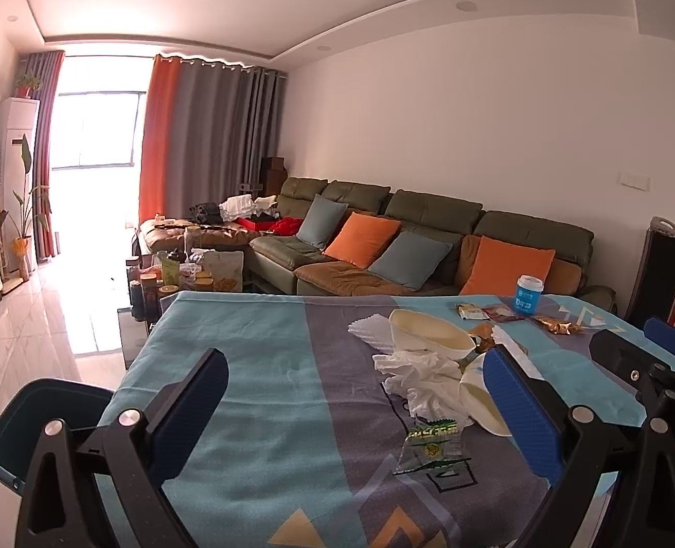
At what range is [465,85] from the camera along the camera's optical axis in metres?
1.837

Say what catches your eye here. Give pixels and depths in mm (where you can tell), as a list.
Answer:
- green wrapper [430,447]: 225 mm
- dark green bin [30,411]

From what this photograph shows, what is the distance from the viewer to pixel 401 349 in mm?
294

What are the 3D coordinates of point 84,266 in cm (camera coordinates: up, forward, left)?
(4.8, 248.0, 262.5)

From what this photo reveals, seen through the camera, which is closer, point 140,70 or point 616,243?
point 616,243

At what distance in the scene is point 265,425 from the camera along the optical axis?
9.52 inches

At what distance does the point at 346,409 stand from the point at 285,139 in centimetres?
395.1

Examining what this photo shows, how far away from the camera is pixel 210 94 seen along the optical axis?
314.0 cm

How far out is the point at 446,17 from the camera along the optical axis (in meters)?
1.713

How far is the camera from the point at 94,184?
2.775 metres

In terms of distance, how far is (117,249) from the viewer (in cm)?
303.7

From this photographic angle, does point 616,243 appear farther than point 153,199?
No

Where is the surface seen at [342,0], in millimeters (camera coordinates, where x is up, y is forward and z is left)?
(2211, 1840, -5)

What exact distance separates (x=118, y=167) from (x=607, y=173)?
4496 millimetres

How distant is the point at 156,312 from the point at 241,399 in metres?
0.974

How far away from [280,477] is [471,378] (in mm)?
168

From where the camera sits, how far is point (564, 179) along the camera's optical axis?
144.1 cm

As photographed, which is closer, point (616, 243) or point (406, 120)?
point (616, 243)
